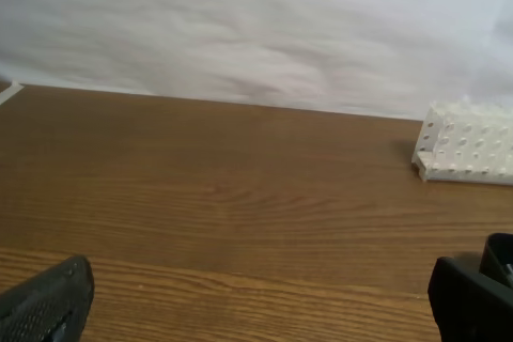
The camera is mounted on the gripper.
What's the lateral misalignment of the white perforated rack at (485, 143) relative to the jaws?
26.6 cm right
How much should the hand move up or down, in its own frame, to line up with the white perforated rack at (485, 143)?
11.3 cm down
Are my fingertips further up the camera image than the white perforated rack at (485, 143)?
no
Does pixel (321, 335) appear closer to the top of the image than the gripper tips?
no
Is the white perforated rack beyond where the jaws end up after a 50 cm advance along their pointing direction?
no
